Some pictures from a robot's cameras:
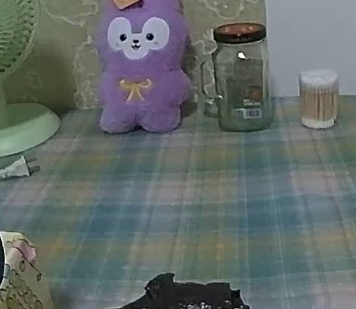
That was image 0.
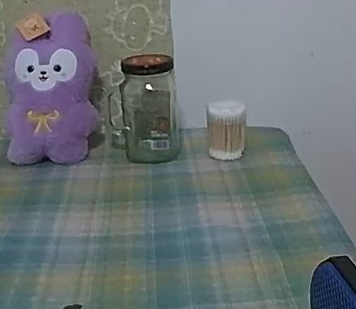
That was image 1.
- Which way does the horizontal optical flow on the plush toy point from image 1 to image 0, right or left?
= right
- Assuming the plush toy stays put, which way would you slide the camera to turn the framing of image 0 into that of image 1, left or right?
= right
